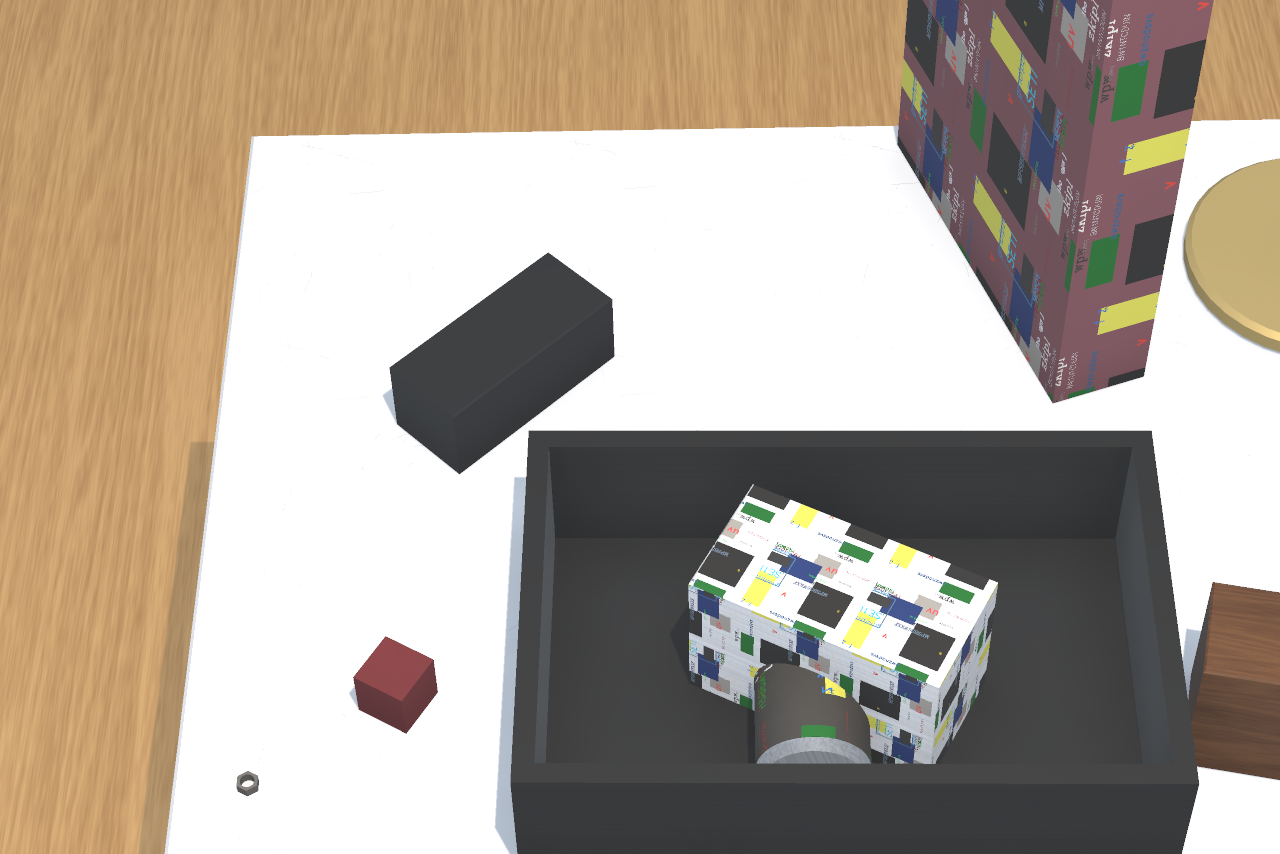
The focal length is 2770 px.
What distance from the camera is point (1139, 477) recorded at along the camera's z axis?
131.4cm

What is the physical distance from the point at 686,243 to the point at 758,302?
59mm

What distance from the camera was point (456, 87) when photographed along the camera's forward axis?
2.825 meters

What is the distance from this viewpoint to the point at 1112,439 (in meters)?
1.329

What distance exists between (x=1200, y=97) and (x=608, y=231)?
4.639 feet

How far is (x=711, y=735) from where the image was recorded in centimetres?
131.1

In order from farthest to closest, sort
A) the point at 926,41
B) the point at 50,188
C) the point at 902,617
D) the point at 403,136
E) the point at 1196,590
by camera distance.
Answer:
the point at 50,188, the point at 403,136, the point at 926,41, the point at 1196,590, the point at 902,617

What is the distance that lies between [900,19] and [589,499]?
5.284 ft

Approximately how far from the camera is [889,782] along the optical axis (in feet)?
3.963

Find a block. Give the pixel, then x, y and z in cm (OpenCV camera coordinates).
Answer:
(395, 684), at (-11.5, 12.1, 130.3)

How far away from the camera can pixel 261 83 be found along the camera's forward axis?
9.299ft

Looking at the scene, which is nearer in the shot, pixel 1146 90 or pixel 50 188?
pixel 1146 90

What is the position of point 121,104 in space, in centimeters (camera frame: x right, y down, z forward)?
(-52.7, -32.8, 281.8)

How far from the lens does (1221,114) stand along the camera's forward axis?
278.0cm

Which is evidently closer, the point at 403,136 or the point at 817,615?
the point at 817,615

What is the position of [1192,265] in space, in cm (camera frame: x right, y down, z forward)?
(29.6, -8.7, 148.7)

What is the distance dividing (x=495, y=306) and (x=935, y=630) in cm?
31.6

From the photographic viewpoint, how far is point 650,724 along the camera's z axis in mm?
1315
